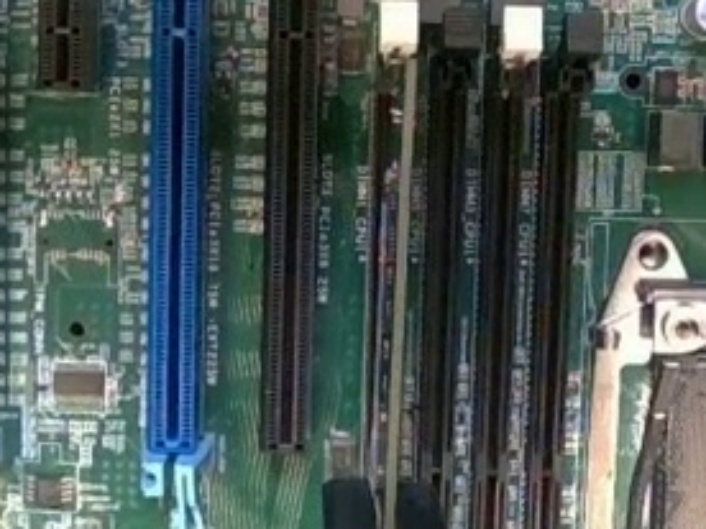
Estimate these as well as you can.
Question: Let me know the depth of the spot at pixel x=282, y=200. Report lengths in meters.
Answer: 0.181 m.

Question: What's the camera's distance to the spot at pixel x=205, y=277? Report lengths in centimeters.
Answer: 18.8 cm.

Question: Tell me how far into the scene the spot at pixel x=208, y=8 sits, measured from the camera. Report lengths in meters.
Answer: 0.180 m.

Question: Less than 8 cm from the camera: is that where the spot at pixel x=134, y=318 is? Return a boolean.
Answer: False

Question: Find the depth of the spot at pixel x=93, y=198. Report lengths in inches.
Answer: 7.3 in.

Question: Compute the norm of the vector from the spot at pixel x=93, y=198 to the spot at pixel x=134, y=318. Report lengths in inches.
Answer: 0.9 in.

